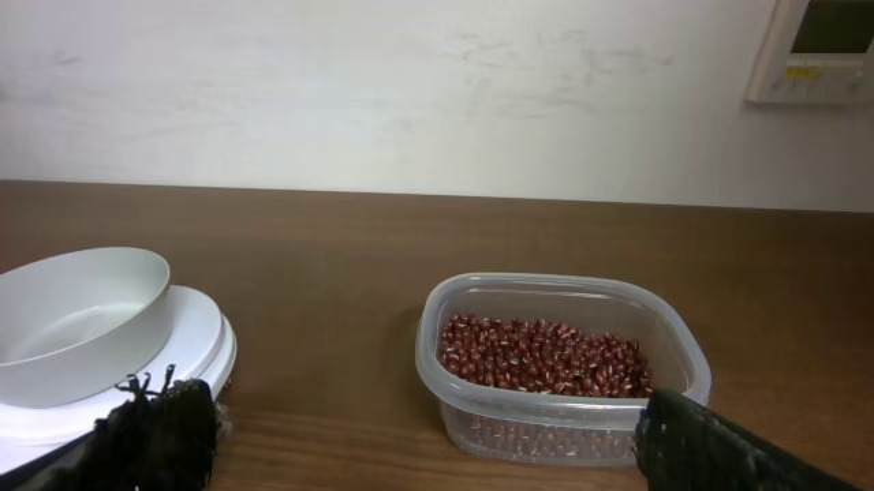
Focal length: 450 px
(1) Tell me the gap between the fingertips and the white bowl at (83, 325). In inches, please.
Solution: 13.2 inches
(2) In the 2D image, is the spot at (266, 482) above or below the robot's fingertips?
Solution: below
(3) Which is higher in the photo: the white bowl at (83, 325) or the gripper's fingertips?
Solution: the white bowl at (83, 325)
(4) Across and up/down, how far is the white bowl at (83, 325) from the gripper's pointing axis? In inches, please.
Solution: left: 9.9 inches, then down: 4.4 inches
